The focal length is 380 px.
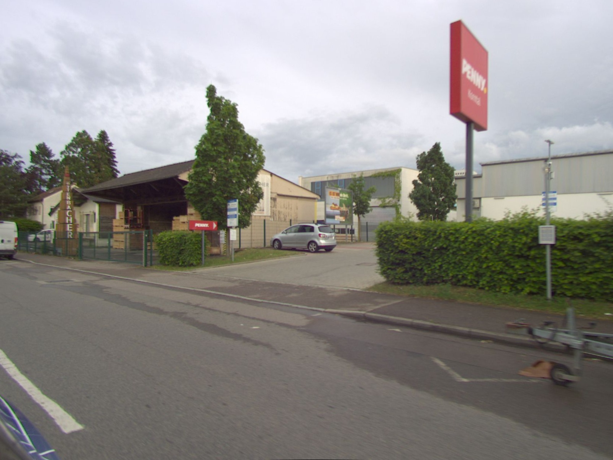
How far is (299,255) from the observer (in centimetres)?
2041

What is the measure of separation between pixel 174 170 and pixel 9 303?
22927mm

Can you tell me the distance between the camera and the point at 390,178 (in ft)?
164

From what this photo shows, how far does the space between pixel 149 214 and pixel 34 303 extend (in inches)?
1358

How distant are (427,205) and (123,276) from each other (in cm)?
3127

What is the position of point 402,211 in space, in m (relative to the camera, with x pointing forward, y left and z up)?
(49.29, -12.56, 2.40)

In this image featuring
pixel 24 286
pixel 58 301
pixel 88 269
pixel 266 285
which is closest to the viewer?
pixel 58 301

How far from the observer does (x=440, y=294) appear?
344 inches

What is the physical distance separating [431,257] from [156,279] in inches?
410

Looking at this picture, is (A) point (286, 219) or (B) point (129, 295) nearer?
(B) point (129, 295)

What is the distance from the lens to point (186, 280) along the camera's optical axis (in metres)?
14.2

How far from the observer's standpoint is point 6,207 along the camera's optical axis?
221 feet

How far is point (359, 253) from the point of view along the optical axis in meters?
22.6

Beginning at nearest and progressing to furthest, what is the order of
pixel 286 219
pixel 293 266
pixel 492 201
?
pixel 293 266, pixel 286 219, pixel 492 201

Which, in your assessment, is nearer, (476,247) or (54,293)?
(476,247)

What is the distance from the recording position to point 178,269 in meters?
17.8

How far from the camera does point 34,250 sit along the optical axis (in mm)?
31477

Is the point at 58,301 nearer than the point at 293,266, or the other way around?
the point at 58,301

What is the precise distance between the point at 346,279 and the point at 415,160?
1333 inches

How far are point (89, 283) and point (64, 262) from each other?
13.9 metres

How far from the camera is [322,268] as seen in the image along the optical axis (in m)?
15.4

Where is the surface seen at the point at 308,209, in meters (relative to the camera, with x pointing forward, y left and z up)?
(34.34, -0.18, 1.77)

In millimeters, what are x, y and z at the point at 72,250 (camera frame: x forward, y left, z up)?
(28798, 17238, -1435)
